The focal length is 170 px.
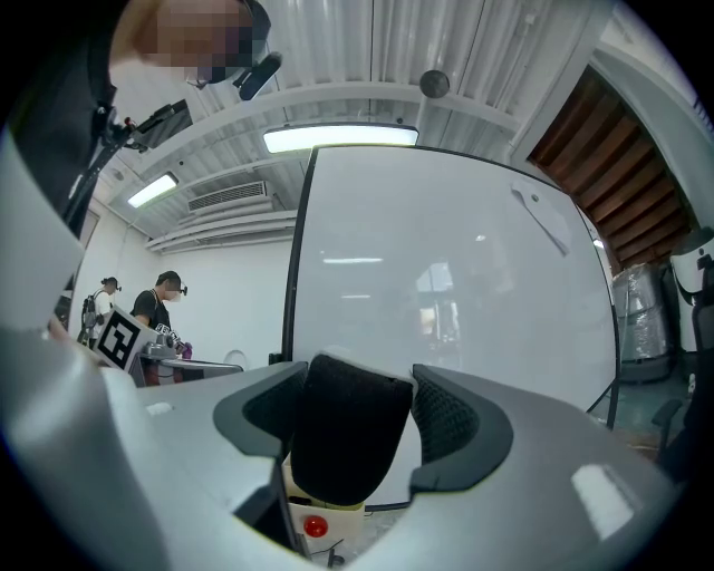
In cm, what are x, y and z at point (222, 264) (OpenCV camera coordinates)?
(-235.1, -31.9, 244.8)

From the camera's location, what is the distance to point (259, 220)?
2077mm

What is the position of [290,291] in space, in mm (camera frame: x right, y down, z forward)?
(-124, 15, 294)

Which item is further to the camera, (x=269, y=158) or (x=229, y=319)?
(x=229, y=319)

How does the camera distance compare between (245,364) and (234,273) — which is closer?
(245,364)

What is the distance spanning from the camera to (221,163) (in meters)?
1.46

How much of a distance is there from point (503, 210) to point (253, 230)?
284.1 centimetres

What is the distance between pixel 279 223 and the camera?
2.18 meters

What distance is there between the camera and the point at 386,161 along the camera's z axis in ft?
1.35

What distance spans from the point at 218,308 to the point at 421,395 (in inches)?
120.61

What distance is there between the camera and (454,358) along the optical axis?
262 millimetres

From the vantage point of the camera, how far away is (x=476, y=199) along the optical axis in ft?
1.23

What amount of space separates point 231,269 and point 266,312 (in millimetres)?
1077

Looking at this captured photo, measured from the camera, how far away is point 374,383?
89mm

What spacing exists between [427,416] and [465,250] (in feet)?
1.13

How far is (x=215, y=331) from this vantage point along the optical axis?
2.02m

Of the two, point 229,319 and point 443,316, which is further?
point 229,319
